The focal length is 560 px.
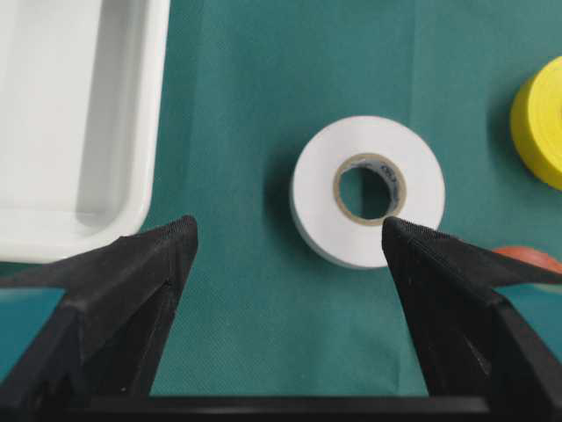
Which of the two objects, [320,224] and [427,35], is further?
[427,35]

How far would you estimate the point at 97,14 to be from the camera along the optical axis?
29.2 centimetres

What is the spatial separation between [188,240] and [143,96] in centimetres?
10.9

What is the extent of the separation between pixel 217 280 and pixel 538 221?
0.173 metres

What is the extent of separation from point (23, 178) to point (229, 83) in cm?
11.4

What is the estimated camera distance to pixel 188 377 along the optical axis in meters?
0.264

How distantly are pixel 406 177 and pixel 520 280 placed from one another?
0.178m

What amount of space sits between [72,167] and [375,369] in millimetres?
180

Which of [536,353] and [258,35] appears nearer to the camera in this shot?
[536,353]

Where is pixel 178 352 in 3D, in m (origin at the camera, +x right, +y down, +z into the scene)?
(-0.044, 0.069, 0.266)

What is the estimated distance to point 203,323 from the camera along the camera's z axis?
0.269 metres

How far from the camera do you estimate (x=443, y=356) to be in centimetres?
12.4

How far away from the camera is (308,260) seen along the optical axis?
280mm

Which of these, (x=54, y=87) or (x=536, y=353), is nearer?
(x=536, y=353)

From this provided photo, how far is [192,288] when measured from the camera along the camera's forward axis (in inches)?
10.70

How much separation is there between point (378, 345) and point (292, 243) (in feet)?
0.215

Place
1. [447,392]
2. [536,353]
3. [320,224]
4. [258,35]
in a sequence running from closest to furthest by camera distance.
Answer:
[536,353] < [447,392] < [320,224] < [258,35]

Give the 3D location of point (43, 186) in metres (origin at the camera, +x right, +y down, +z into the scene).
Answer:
(-0.112, -0.010, 0.274)

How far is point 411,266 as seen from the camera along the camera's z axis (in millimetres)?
137

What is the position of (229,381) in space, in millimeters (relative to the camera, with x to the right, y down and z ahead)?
(-20, 83, 266)

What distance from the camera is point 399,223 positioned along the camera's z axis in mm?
150

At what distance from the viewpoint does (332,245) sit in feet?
0.871

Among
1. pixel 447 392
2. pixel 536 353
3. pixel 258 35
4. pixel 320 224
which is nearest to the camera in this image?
pixel 536 353
